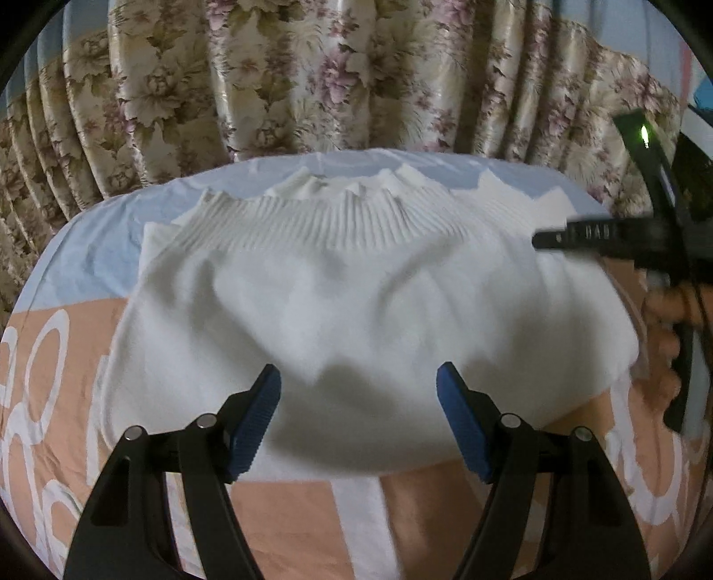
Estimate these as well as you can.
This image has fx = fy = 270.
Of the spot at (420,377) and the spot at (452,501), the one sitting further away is the spot at (420,377).
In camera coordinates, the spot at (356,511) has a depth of 104mm.
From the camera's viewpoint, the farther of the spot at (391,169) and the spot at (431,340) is the spot at (391,169).
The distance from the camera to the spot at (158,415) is 103mm.
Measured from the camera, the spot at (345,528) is 98mm away.
